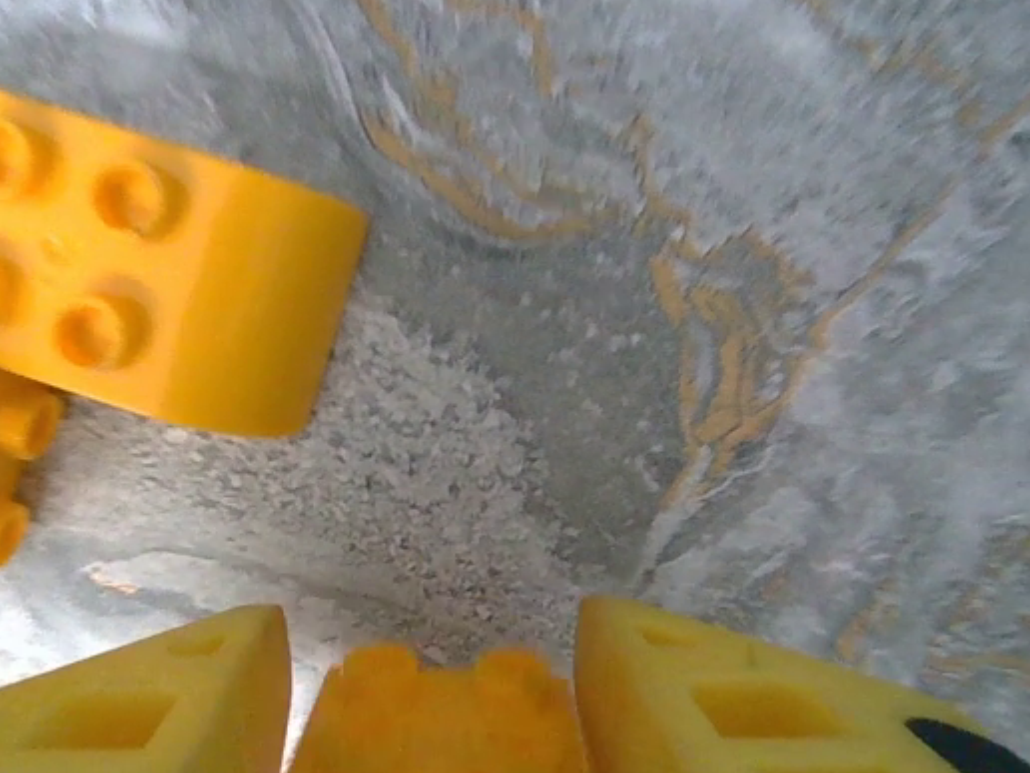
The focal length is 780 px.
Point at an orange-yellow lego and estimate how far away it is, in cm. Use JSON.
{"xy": [60, 248], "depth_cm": 9.1}
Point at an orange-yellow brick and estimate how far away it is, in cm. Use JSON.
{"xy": [408, 744], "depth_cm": 8.8}
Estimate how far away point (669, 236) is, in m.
0.107
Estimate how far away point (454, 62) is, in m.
0.107
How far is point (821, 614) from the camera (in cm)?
10.9
